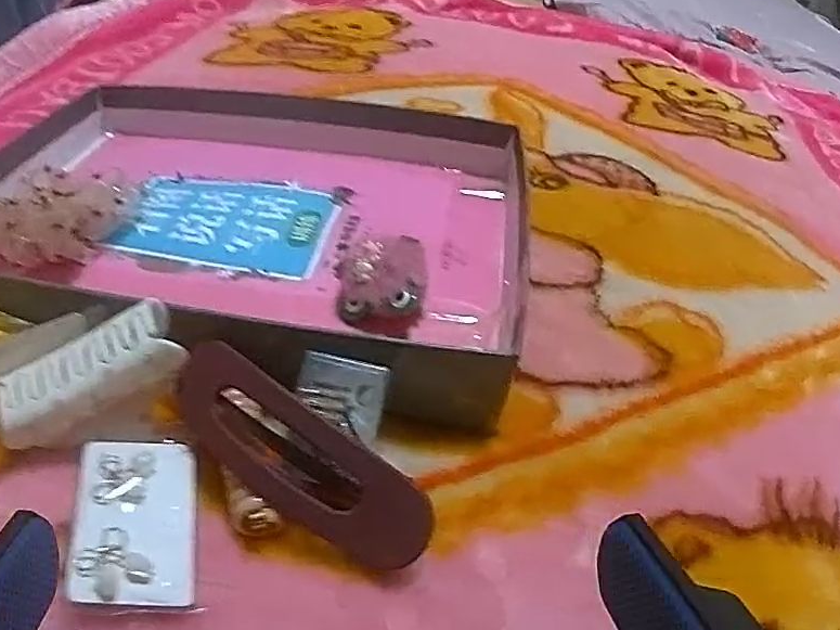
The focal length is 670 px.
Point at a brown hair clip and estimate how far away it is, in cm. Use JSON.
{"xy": [301, 463], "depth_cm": 21.7}
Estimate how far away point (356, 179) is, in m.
0.408
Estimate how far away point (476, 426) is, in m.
0.257
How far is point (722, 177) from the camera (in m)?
0.442
